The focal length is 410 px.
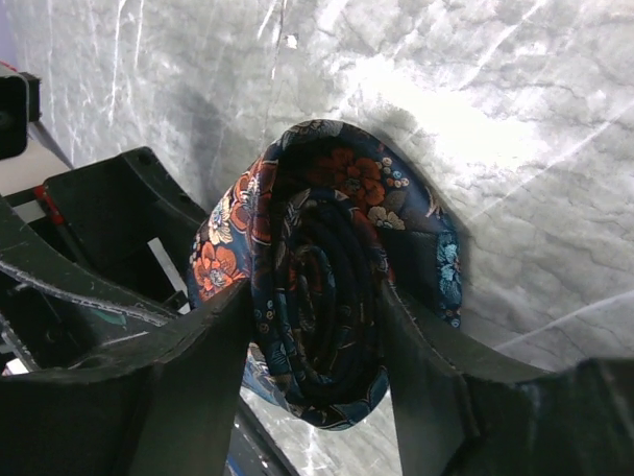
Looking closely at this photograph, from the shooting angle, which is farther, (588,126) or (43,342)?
(43,342)

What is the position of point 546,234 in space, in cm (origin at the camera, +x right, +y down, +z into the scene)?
(6.6, -0.1, 11.4)

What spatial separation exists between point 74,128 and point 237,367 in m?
0.424

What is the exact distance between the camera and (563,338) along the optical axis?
0.391ft

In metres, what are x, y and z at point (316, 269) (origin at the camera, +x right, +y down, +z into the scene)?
(0.000, 0.011, 0.148)

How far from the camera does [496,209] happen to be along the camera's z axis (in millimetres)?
123

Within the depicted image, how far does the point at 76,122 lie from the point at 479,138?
0.430 meters

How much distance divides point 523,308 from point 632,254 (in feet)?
0.114

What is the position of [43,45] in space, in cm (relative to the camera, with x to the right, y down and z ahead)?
(-28.3, -19.9, 42.9)

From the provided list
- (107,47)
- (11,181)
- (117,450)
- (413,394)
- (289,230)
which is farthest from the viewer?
(107,47)

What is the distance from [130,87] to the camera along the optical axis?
0.295 metres

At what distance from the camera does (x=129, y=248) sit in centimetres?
21.6

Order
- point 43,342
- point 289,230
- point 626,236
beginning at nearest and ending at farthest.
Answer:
point 626,236, point 289,230, point 43,342

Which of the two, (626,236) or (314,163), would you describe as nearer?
(626,236)

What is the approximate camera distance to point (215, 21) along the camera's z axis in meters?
0.199

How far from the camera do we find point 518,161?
11.4cm

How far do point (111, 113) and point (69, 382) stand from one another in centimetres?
35.1

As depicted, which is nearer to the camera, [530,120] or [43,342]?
[530,120]

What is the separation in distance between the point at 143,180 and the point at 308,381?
0.146m

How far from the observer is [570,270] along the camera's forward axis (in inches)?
4.41

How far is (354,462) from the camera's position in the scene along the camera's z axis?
22.5cm

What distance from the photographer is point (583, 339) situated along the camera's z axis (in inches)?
4.52

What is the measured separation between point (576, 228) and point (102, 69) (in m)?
0.350
